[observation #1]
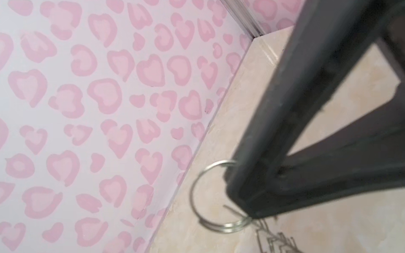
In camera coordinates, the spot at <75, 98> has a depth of 584 mm.
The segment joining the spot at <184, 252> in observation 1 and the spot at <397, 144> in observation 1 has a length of 526 mm.
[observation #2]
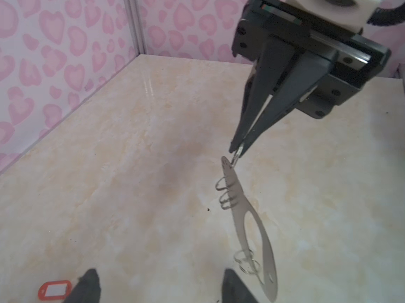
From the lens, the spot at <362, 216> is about 380 mm away.
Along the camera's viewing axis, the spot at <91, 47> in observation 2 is 644 mm out.
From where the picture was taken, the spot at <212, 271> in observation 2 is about 323 mm away.
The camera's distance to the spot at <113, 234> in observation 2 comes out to 355 mm.
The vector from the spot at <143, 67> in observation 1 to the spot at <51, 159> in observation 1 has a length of 263 mm.
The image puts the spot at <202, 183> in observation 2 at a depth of 420 mm.
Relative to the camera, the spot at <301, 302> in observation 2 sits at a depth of 304 mm.
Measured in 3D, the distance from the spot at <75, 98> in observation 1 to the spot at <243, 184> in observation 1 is 571 mm.
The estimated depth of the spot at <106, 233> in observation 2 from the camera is 357 mm.
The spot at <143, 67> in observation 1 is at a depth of 664 mm.
